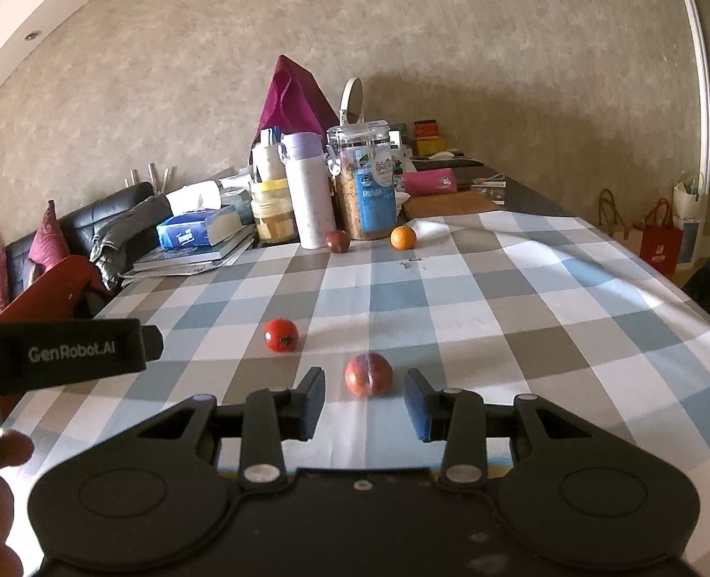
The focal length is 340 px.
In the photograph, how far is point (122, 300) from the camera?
0.517m

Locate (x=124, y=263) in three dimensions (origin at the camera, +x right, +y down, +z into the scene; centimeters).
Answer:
(-60.0, -6.6, 75.0)

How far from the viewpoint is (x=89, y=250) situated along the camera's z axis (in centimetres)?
158.4

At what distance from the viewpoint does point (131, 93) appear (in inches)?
55.88

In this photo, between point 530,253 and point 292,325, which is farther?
point 530,253

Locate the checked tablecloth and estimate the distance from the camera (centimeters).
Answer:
(494, 311), 33.4 centimeters

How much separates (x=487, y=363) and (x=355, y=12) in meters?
1.667

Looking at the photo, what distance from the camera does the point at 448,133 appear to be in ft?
4.863

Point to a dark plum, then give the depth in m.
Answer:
(337, 241), 0.518 m

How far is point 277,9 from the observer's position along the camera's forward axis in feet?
4.030

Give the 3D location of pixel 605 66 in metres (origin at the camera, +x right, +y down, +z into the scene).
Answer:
(1.336, -1.205, 1.178)

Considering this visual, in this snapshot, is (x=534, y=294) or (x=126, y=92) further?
(x=126, y=92)

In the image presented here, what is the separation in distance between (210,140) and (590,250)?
5.700 feet

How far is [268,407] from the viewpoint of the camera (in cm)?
8.3

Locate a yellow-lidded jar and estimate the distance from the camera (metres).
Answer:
(273, 210), 0.597 metres

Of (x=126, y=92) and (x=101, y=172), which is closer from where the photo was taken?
(x=126, y=92)

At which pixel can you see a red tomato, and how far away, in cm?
[280,335], 31.4 cm

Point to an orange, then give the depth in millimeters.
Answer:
[403, 237], 498 millimeters

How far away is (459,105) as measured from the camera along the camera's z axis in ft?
4.635

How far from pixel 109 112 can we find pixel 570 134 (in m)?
2.596

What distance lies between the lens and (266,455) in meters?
0.062

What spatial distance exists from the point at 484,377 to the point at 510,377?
2.2cm

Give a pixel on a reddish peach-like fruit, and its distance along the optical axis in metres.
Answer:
(368, 374), 0.244 metres
